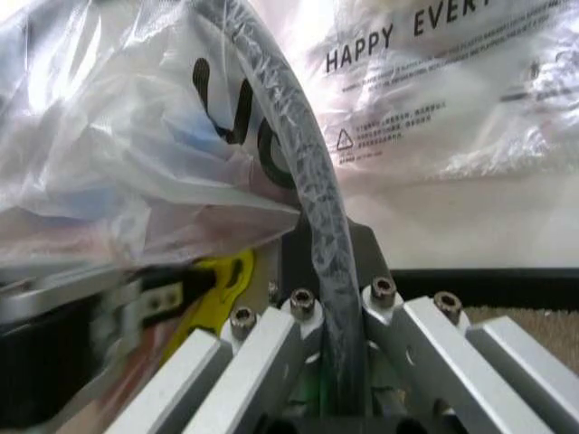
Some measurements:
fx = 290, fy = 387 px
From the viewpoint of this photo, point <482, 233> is 11.7 in away.
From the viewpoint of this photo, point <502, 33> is 8.9 in away.
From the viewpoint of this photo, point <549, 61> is 8.5 in away.
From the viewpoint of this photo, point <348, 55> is 11.2 in away.
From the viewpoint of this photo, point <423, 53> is 10.0 in away.
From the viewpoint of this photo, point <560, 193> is 9.5 in away.
